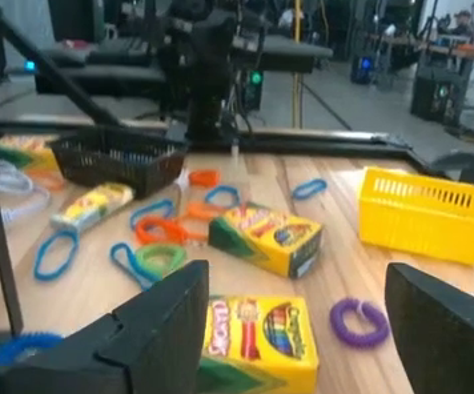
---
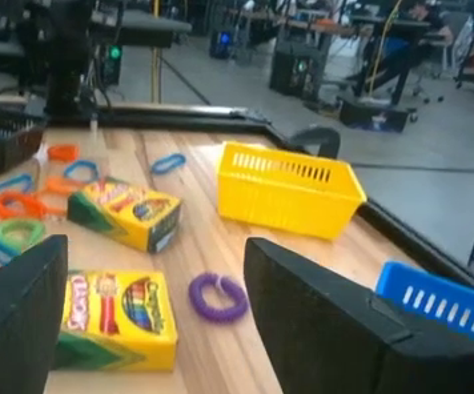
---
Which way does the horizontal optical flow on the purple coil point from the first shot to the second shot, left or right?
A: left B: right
A
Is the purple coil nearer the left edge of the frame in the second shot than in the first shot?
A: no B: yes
B
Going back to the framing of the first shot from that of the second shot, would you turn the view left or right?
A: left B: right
A
